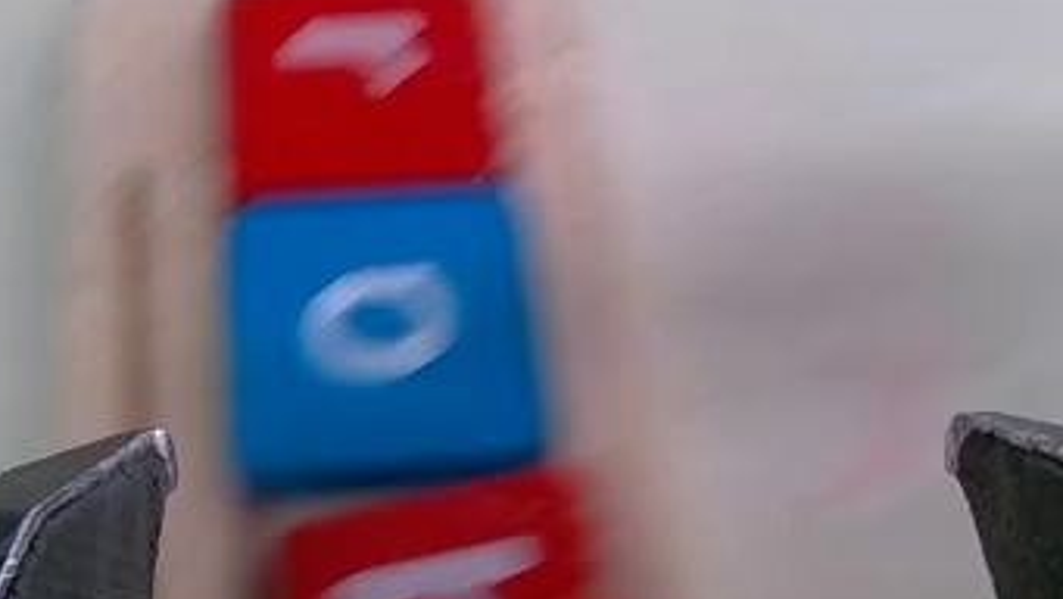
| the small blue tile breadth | 1.2 inches |
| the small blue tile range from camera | 4.7 inches |
